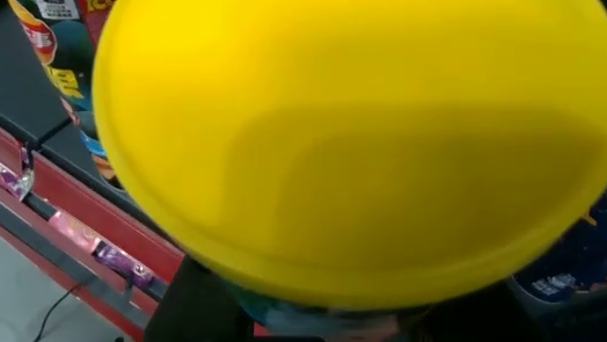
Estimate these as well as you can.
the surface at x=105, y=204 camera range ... 319mm
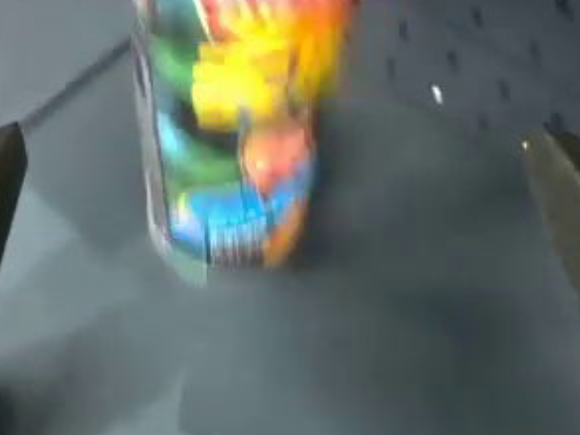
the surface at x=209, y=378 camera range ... 245mm
